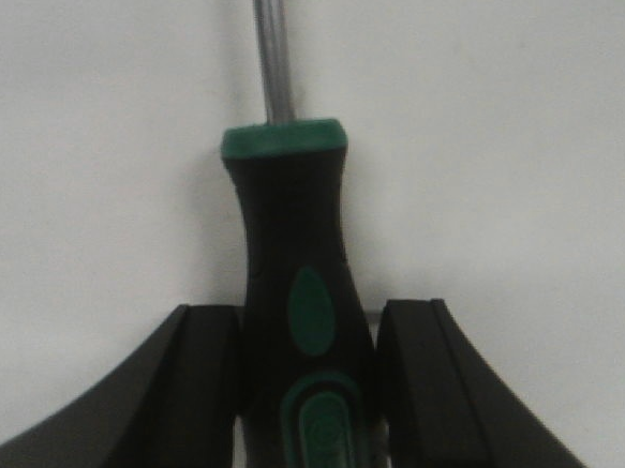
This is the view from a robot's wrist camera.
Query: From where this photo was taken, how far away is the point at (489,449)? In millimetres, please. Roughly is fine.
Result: about 68 mm
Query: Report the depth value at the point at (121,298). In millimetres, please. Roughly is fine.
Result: about 117 mm
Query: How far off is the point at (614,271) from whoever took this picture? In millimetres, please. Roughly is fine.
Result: about 127 mm
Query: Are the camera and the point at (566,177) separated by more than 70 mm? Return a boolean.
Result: true
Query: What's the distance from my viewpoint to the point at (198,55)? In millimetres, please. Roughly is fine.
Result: about 106 mm
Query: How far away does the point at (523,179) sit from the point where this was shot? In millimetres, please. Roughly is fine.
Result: about 119 mm
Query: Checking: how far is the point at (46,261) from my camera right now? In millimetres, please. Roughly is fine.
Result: about 114 mm
